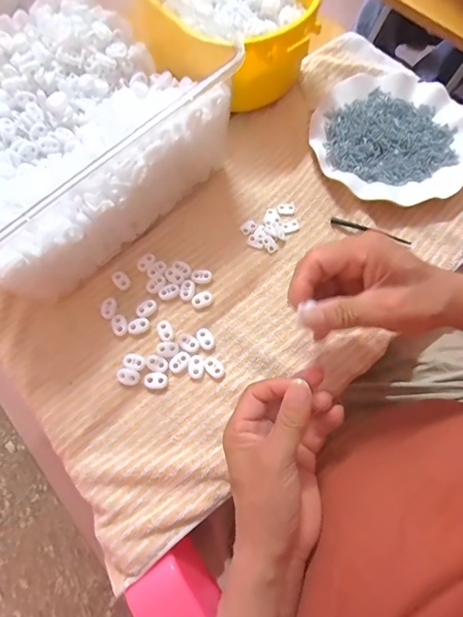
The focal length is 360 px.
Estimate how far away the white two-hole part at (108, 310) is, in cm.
37.8
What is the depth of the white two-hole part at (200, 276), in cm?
38.6
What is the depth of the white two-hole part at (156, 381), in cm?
35.0
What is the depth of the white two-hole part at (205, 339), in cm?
36.2
